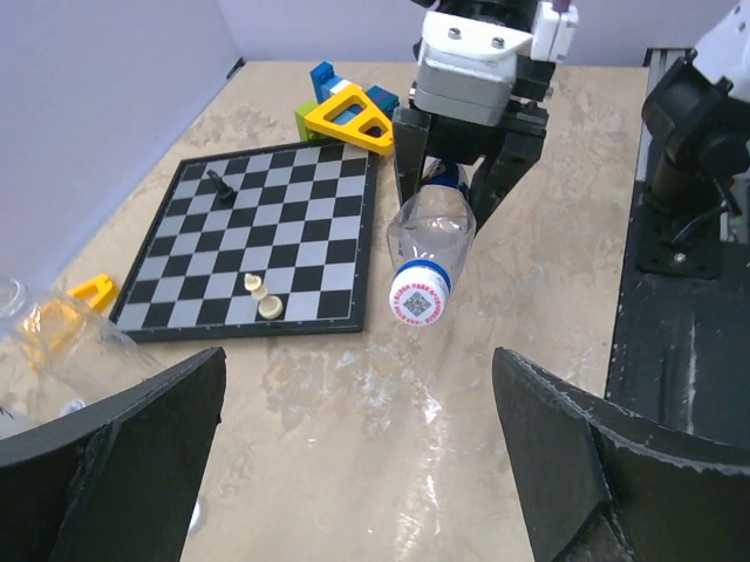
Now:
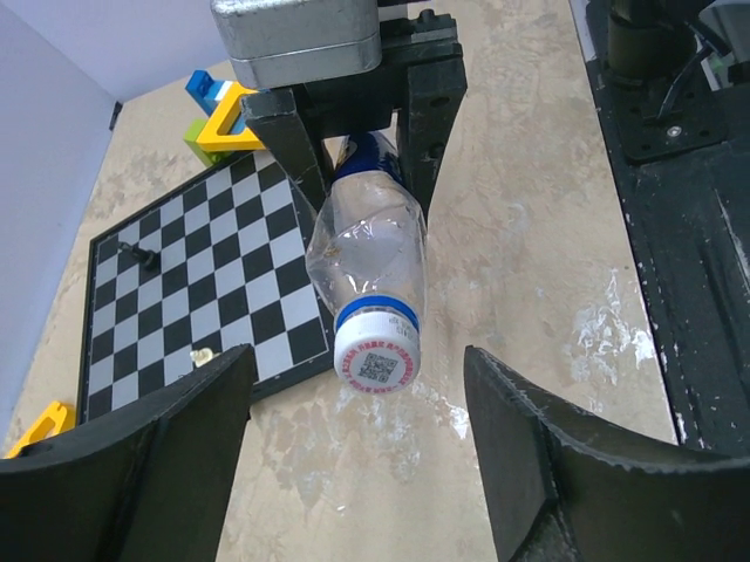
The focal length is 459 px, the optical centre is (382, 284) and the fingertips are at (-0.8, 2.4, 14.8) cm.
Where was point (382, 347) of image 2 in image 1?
[426, 290]
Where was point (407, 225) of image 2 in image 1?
[467, 234]
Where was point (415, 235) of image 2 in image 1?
[465, 242]
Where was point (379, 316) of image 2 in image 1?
[429, 273]
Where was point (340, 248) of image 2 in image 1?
[415, 227]
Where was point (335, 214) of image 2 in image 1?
[418, 206]
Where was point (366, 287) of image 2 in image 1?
[424, 255]
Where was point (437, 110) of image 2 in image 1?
[514, 166]
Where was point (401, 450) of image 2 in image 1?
[376, 414]
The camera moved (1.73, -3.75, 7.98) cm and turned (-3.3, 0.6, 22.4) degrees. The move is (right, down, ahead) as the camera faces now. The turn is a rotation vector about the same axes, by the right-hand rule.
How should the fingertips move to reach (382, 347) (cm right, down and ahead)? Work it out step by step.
In image 1: (426, 290)
Lens distortion: small
Corrected for the turn = (426, 290) rotated by (3.3, -0.6, -22.4) degrees = (415, 248)
Shift in y = 248 - 347 = -99 px
Pixels from centre = 248 - 284 = -36 px
Depth = (focal length · move down - pixels from centre · move ahead) / shift = (459 · (-3.75) - (-36) · 7.98) / (-99) = (-1721.25 - (-287.28)) / (-99) = -1433.97 / (-99) = 14.5 cm
Right of the camera = (x - centre x) · depth / focal length = (382 - 382) · 14.5 / 459 = 0.0 cm
Down from the camera = (y - centre y) · depth / focal length = (347 - 284) · 14.5 / 459 = 2.0 cm
Offset = (right, down, depth) - fingertips = (0.0, 2.0, 14.5) - (-0.8, 2.4, 14.8) = (0.8, -0.4, -0.3) cm
Between the fingers? yes
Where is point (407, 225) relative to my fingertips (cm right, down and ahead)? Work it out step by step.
In image 1: (467, 234)
Lens distortion: small
Corrected for the turn = (467, 234) rotated by (3.3, -0.6, -22.4) degrees = (432, 180)
Shift in y = 180 - 225 = -45 px
Pixels from centre = 180 - 284 = -104 px
Depth = (focal length · move down - pixels from centre · move ahead) / shift = (459 · (-3.75) - (-104) · 7.98) / (-45) = (-1721.25 - (-829.92)) / (-45) = -891.33 / (-45) = 19.8 cm
Right of the camera = (x - centre x) · depth / focal length = (407 - 382) · 19.8 / 459 = 1.1 cm
Down from the camera = (y - centre y) · depth / focal length = (225 - 284) · 19.8 / 459 = -2.5 cm
Offset = (right, down, depth) - fingertips = (1.1, -2.5, 19.8) - (-0.8, 2.4, 14.8) = (1.9, -4.9, 5.0) cm
Between the fingers? no
